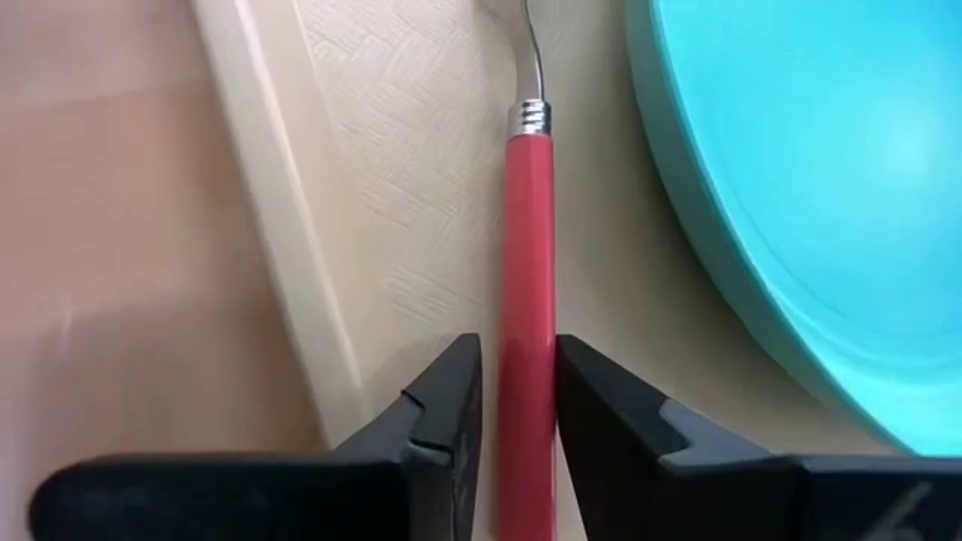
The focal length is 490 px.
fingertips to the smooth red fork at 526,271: 21 millimetres
